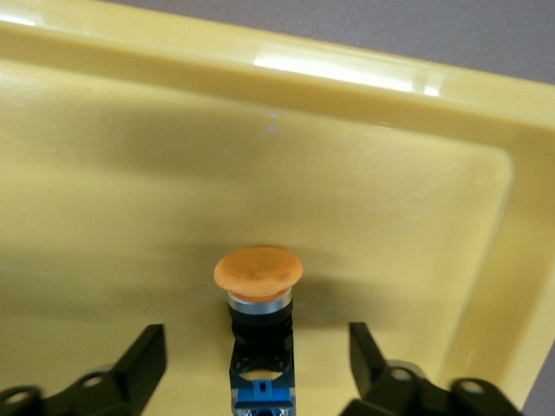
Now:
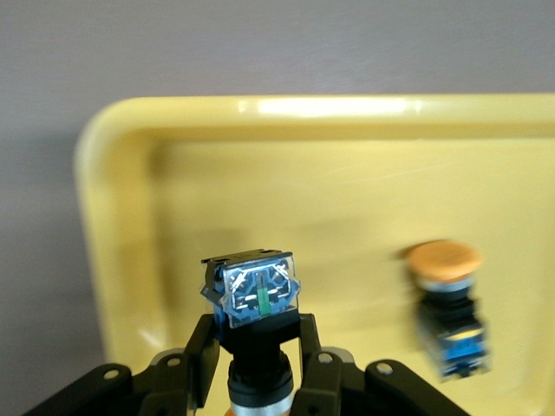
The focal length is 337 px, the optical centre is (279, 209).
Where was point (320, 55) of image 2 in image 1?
out of view
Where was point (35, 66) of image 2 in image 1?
out of view
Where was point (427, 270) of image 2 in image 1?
[224, 279]
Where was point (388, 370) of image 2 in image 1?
on the gripper
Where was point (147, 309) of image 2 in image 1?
out of view
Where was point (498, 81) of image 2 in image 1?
[371, 36]
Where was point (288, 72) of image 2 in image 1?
out of view
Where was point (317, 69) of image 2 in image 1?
out of view
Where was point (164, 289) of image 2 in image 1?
out of view
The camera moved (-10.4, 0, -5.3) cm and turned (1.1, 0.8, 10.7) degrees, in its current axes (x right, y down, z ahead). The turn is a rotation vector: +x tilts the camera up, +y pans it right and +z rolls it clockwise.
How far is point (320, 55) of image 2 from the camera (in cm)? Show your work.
In image 1: out of view, so can't triangulate
Depth ≈ 18.3 cm
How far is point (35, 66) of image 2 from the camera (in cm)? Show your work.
In image 1: out of view, so can't triangulate
Depth ≈ 17.6 cm
